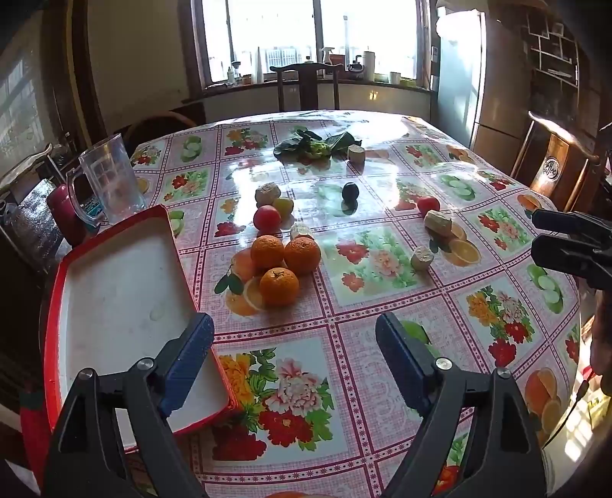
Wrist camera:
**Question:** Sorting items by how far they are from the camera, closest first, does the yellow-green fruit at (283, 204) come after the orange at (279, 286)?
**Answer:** Yes.

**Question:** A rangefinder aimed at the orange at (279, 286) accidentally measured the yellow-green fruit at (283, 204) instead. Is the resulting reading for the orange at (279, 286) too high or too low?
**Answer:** Too high.

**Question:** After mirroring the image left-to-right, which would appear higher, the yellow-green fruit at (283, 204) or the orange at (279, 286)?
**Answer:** The yellow-green fruit.

